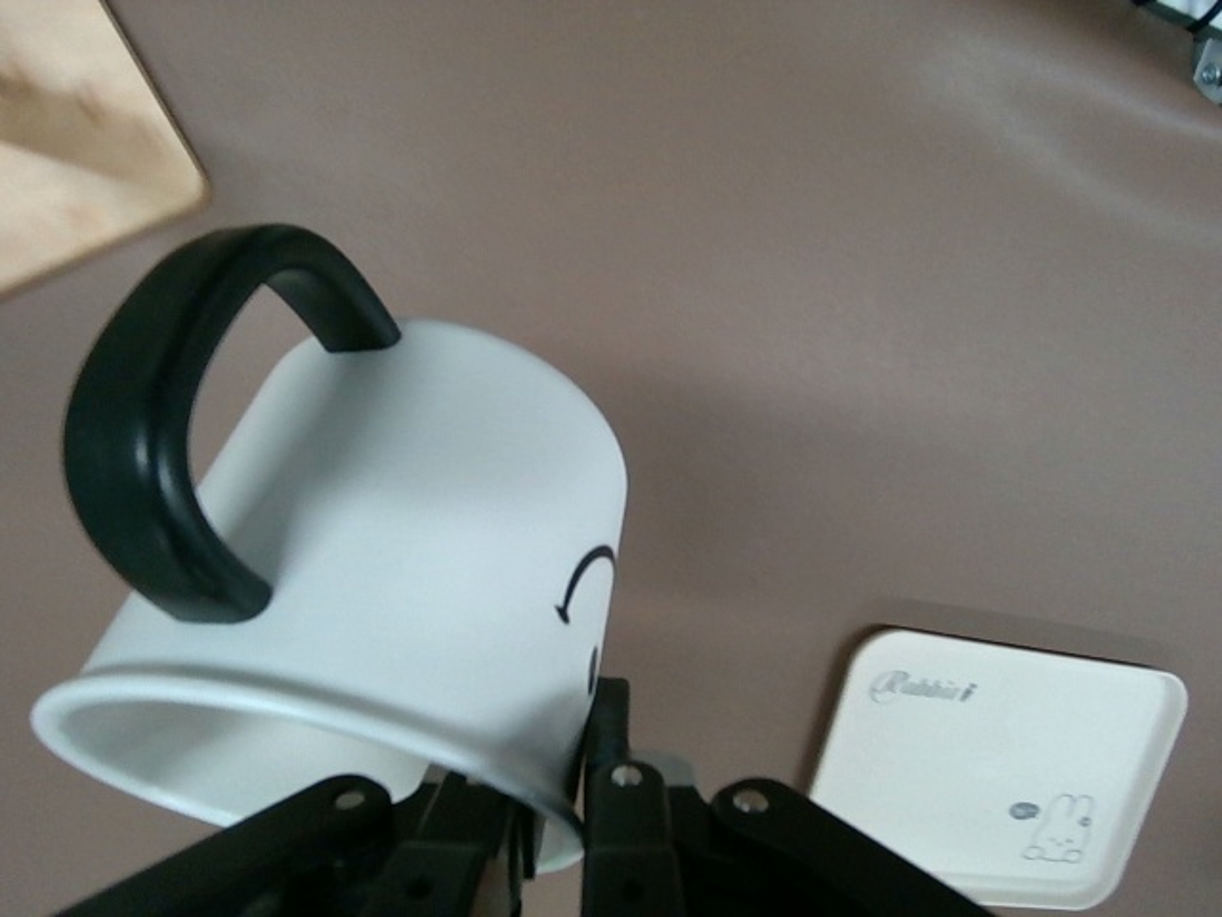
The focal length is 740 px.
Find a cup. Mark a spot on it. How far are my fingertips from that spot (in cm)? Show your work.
Where the fingertips would meet: at (570, 746), depth ≈ 16.4 cm
Cup: at (375, 593), depth ≈ 11.2 cm
Forward = object depth - fingertip depth = 11.2 - 16.4 = -5.2 cm
Right of the fingertips ≈ -2.6 cm
Down from the fingertips ≈ -4.3 cm
Straight-line distance = √(forward² + right² + down²) = √((-5.2)² + (-2.6)² + (-4.3)²) = 7.2 cm
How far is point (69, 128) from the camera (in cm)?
37.7
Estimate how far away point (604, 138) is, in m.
0.433
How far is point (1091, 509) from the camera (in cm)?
55.0
